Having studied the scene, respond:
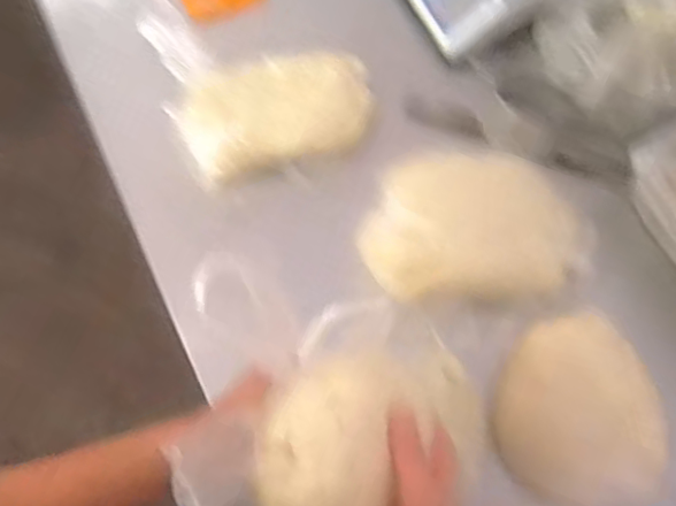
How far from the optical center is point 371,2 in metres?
1.01

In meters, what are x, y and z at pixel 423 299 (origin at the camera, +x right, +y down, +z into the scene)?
(0.098, 0.053, 0.776)

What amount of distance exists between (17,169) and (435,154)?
1.23 meters

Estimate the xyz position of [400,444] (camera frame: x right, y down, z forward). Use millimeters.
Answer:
(44, 134, 476)

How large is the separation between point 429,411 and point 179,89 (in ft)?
1.70

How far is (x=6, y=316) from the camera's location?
162.6cm

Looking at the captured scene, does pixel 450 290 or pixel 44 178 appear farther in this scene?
pixel 44 178

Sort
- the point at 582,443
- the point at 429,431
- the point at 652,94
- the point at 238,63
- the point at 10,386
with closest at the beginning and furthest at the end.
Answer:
the point at 429,431, the point at 582,443, the point at 652,94, the point at 238,63, the point at 10,386

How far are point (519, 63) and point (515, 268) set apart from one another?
32.2 centimetres

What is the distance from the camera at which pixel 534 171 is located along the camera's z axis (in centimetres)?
82.5

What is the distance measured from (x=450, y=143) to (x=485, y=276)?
7.22 inches

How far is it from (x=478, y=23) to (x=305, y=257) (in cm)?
39.9

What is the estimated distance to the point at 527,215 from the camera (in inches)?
30.89

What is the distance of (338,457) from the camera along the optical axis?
43.9cm

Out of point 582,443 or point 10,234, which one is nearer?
point 582,443

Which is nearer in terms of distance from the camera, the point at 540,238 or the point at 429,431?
the point at 429,431

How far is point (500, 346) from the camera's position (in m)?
0.77

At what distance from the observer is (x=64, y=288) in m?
1.66

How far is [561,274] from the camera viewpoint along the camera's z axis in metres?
0.77

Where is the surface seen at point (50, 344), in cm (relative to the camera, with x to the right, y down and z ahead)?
(-69.1, 21.9, 163.6)

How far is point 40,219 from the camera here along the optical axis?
165.5 centimetres

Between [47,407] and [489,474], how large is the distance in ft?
4.07

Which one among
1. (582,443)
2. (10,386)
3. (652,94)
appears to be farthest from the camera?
(10,386)
